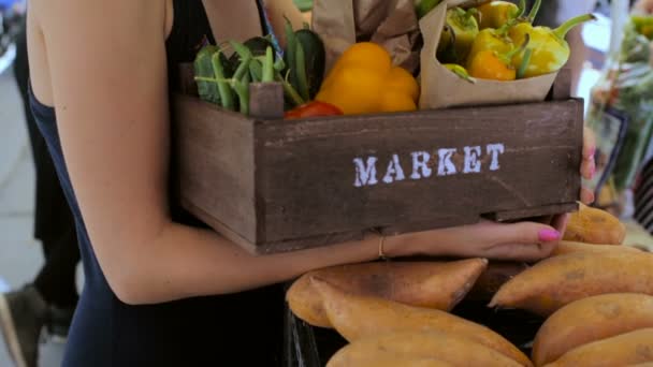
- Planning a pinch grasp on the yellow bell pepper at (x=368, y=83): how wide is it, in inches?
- Roughly 3.6in
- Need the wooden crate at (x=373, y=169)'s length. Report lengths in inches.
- Roughly 15.2in
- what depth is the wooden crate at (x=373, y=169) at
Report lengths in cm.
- Roughly 110.6cm
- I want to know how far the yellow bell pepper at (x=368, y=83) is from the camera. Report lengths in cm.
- Roughly 113.5cm
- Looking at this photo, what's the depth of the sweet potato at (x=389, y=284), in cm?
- Roughly 112.9cm
